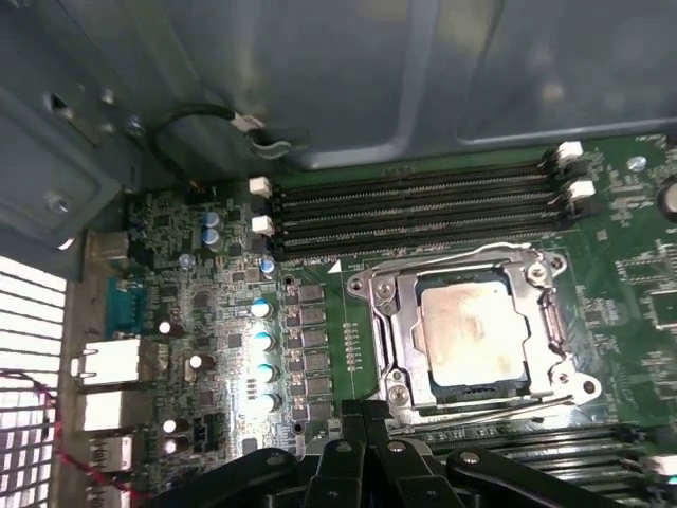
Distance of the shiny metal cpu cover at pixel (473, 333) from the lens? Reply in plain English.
The range from the camera to the shiny metal cpu cover at pixel (473, 333) is 181 millimeters.
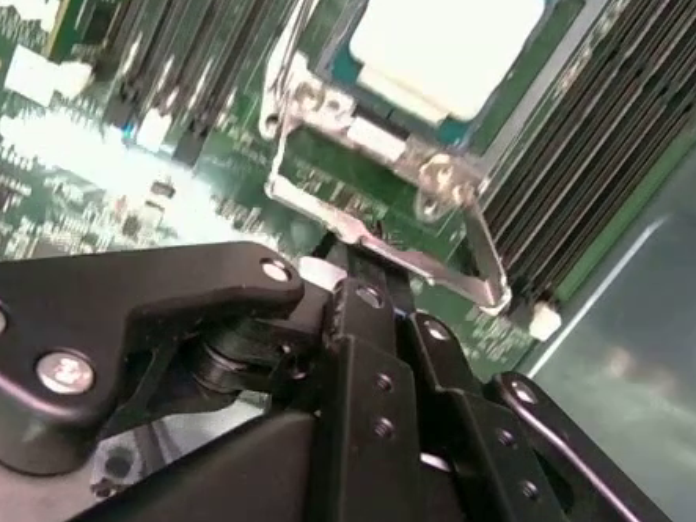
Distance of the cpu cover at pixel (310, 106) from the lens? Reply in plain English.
The range from the camera to the cpu cover at pixel (310, 106) is 180 millimeters.
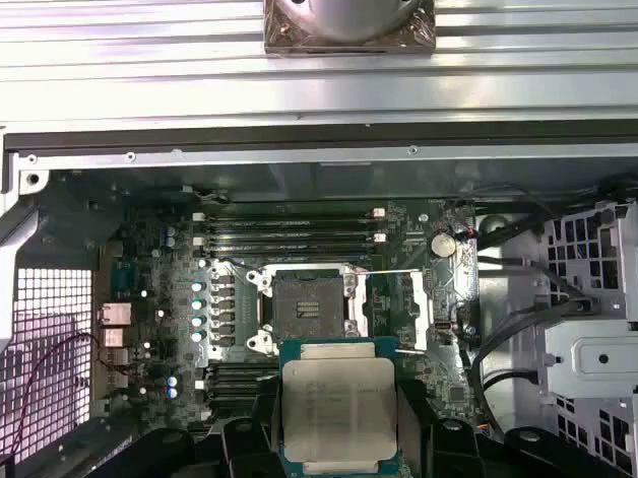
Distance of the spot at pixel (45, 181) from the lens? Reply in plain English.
The range from the camera to the spot at pixel (45, 181) is 201 millimeters.
